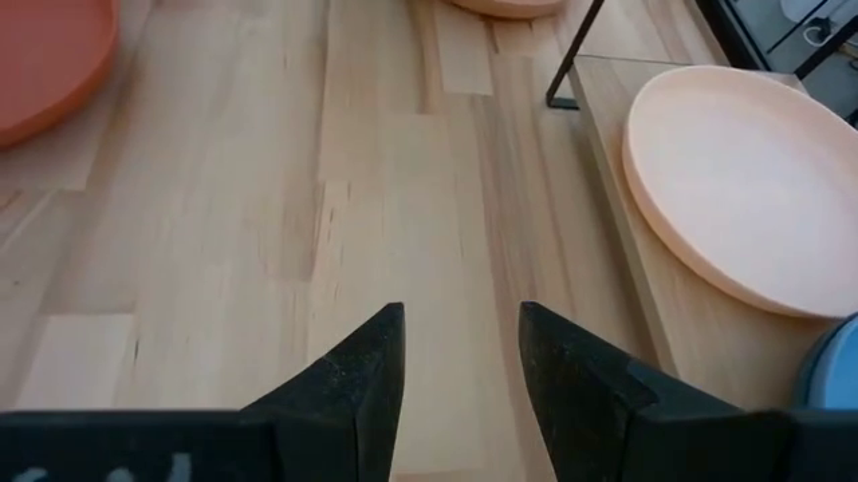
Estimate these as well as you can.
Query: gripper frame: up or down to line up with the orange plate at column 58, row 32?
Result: You'd move up.
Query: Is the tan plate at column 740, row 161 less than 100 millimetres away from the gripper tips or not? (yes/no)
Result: no
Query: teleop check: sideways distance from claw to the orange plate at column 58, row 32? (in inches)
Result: Estimate: 10.9 inches to the left.
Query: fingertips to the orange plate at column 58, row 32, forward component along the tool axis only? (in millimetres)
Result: About 246 millimetres along the axis.
